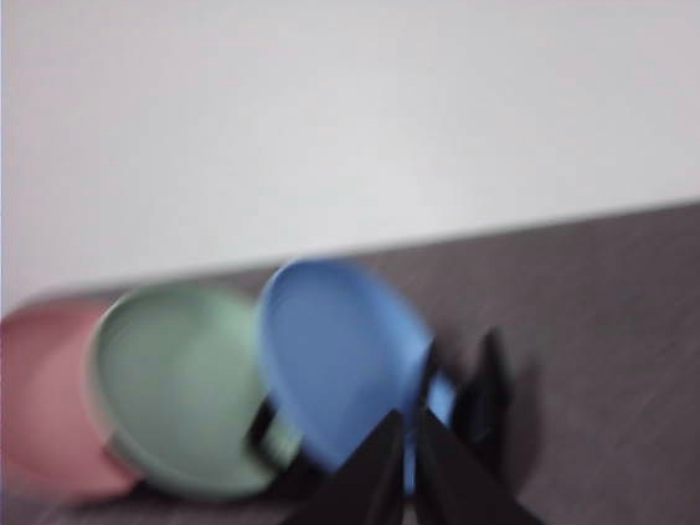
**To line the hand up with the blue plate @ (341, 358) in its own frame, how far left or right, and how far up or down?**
Left: 2.0 in, down: 5.3 in.

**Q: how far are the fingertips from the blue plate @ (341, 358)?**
Roughly 12.7 in.

